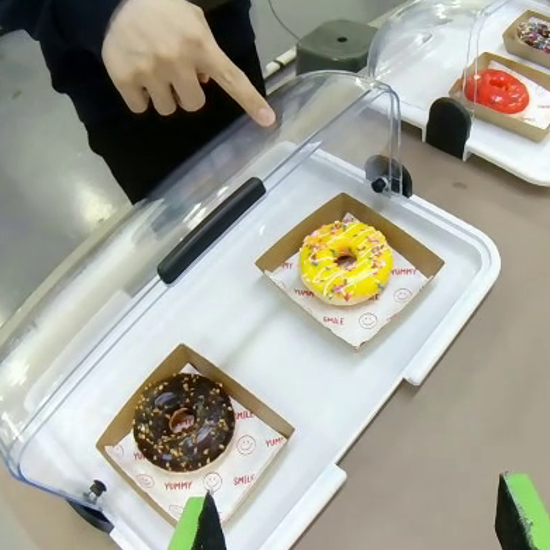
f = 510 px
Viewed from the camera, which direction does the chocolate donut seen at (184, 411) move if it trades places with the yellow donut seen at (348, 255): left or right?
right

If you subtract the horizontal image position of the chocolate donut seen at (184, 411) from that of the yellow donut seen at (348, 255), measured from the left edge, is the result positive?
yes

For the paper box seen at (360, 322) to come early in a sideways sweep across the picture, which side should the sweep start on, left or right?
right

